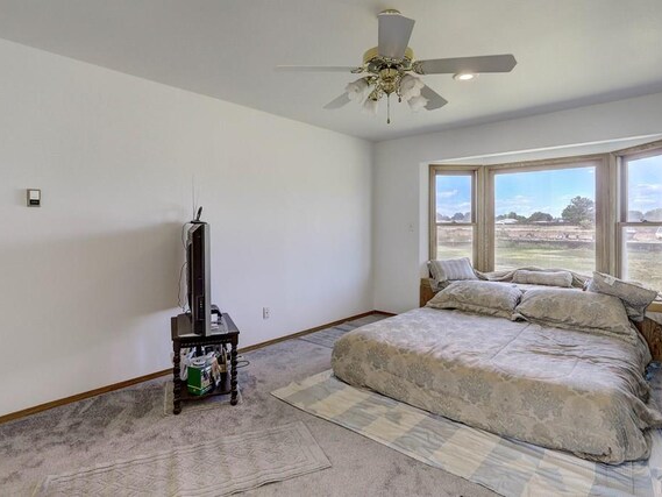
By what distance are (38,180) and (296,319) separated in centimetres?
270

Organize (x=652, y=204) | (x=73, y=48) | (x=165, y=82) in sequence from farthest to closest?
(x=652, y=204)
(x=165, y=82)
(x=73, y=48)

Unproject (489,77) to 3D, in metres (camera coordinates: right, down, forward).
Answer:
(1.23, -1.33, 2.90)

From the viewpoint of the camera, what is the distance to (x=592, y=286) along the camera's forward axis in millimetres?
3482

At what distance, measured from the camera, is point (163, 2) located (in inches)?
78.2

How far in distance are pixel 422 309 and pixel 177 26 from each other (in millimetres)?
3187

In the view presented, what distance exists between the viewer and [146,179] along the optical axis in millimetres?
3049

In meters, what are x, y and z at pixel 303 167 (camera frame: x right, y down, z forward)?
(-0.32, -0.94, 4.31)

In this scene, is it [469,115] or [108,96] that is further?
[469,115]

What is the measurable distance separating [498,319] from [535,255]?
147cm

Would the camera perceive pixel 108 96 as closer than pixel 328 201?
Yes

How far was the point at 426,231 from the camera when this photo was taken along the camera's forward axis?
4959 mm

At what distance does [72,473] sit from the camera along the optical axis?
6.32ft

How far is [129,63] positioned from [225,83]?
690mm

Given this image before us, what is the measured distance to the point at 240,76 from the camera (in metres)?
2.92

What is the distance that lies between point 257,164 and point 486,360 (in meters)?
2.75

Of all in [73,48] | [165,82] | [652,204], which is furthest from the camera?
[652,204]

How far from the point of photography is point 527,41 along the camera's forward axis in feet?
7.73

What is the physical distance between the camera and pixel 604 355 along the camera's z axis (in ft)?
8.29

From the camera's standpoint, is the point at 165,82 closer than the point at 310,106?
Yes

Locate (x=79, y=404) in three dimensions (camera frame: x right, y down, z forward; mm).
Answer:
(-1789, 1110, 2660)

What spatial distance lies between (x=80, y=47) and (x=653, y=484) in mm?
4096

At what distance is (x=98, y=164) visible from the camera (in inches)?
110
